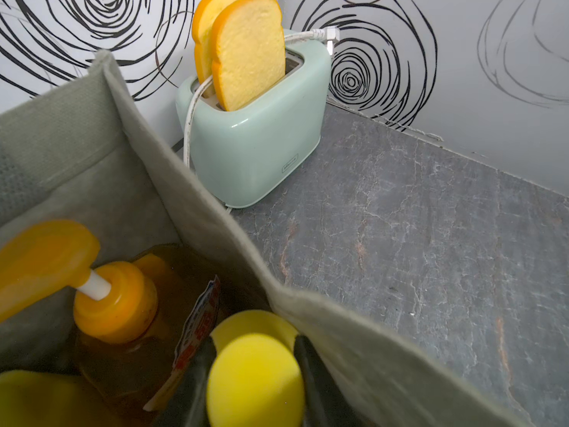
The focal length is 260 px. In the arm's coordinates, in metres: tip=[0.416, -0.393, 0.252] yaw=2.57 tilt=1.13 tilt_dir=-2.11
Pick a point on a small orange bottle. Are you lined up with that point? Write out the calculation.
Small orange bottle: at (256, 381)
Spot straight below the gripper: (254, 344)
Offset right in the picture ≈ 0.002 m
Offset up in the picture ≈ -0.012 m
Picture right, in the arm's axes = (cos(yaw), sin(yaw)) = (cos(2.57), sin(2.57)) = (-0.841, 0.541)
Picture up, in the arm's axes = (-sin(yaw), cos(yaw)) = (-0.541, -0.841)
Move = offset right * picture right + offset up * picture up = 0.002 * (-0.841, 0.541) + (-0.012) * (-0.541, -0.841) = (0.005, 0.011) m
New position = tip + move = (0.416, -0.393) + (0.005, 0.011) = (0.421, -0.382) m
Length of the move = sqrt(0.005^2 + 0.011^2) = 0.012 m
Lined up (within 0.02 m)? 0.012 < 0.02, so yes
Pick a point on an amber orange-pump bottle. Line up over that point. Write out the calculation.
Amber orange-pump bottle: at (115, 304)
Spot straight below the gripper: (254, 344)
Offset right in the picture ≈ -0.066 m
Offset up in the picture ≈ 0.019 m
Picture right, in the arm's axes = (cos(yaw), sin(yaw)) = (cos(2.57), sin(2.57)) = (-0.841, 0.541)
Picture up, in the arm's axes = (-sin(yaw), cos(yaw)) = (-0.541, -0.841)
Move = offset right * picture right + offset up * picture up = -0.066 * (-0.841, 0.541) + 0.019 * (-0.541, -0.841) = (0.045, -0.052) m
New position = tip + move = (0.416, -0.393) + (0.045, -0.052) = (0.461, -0.445) m
Length of the move = sqrt(0.045^2 + (-0.052)^2) = 0.069 m
Lined up already (within 0.02 m)? 0.069 >= 0.02, so no
